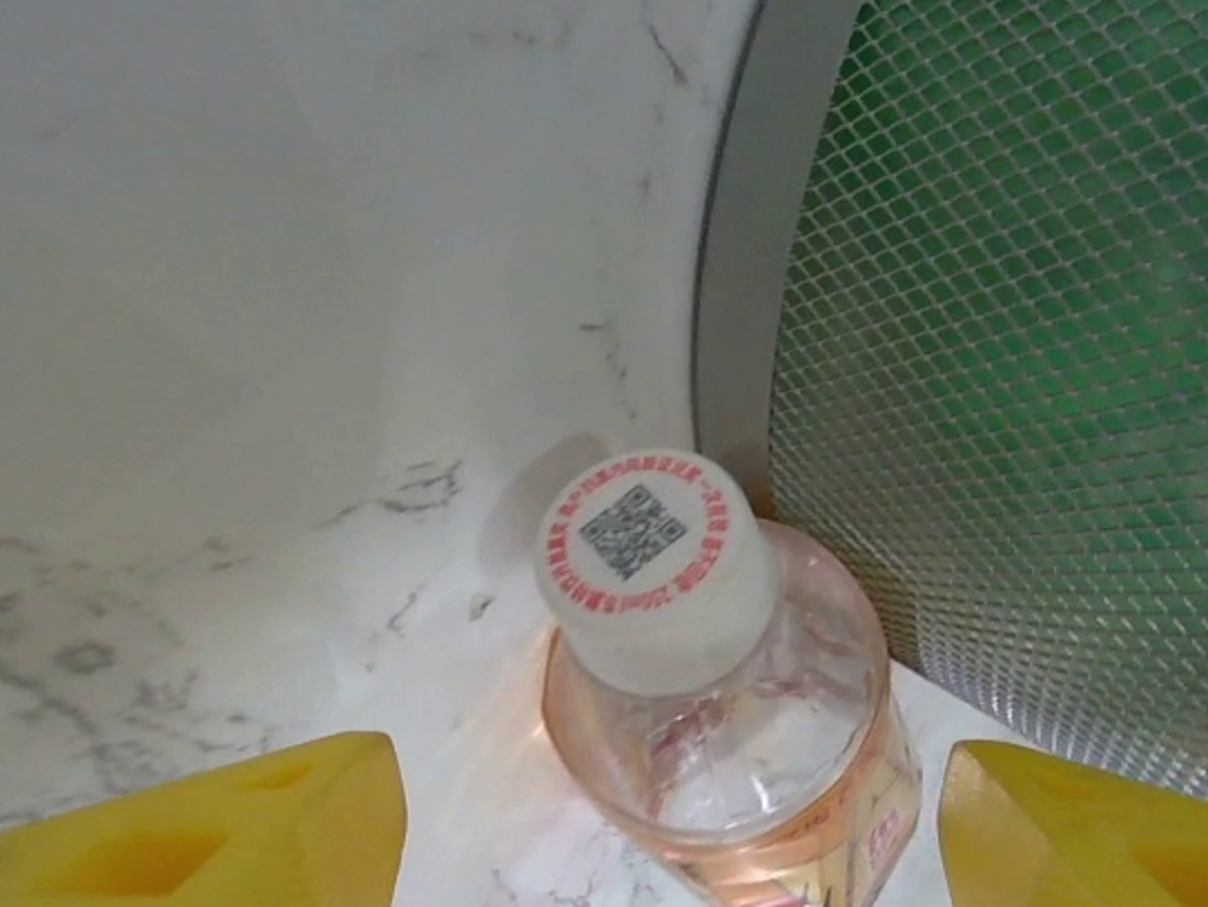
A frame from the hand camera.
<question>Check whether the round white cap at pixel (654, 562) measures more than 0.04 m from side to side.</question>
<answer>No</answer>
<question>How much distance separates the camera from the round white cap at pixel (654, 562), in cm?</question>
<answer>Close to 10.8 cm.</answer>
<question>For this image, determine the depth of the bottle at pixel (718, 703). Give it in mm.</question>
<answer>I'd estimate 123 mm.</answer>
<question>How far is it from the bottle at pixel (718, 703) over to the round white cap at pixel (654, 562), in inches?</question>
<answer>It comes to 1.0 in.</answer>
